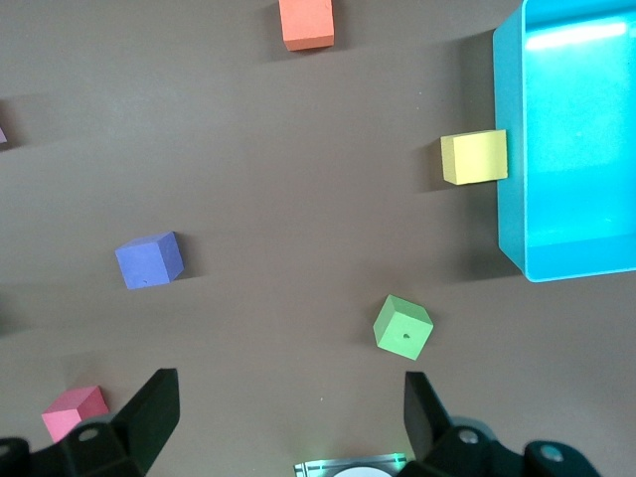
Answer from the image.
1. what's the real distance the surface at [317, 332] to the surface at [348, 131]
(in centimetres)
roughly 30.7cm
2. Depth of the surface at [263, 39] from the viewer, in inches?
roughly 19.5in
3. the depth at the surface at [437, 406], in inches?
roughly 4.7in
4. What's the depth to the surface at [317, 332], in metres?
roughly 0.605m
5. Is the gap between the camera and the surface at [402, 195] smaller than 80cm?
yes
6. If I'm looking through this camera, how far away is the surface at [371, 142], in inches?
roughly 20.7in
